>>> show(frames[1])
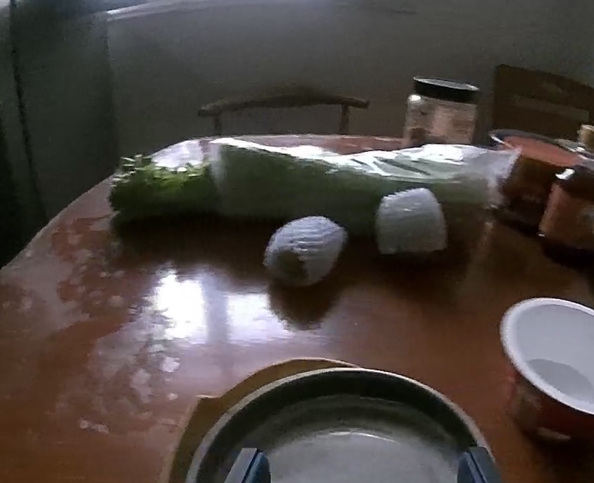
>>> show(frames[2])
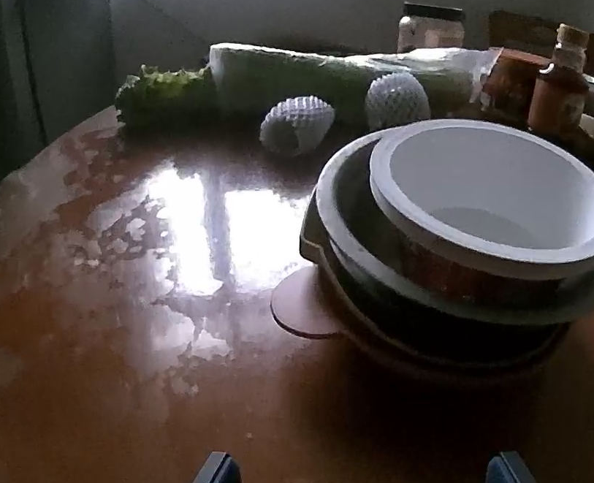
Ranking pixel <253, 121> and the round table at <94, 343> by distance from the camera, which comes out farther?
pixel <253, 121>

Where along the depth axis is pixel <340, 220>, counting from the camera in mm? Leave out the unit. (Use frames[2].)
186

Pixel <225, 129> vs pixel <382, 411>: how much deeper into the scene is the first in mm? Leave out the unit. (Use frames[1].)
1128

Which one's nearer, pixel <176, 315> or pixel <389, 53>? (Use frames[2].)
pixel <176, 315>

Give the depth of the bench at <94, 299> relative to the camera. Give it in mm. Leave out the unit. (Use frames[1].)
369

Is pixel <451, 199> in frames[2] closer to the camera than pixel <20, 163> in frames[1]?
yes

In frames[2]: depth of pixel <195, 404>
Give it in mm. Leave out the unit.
186

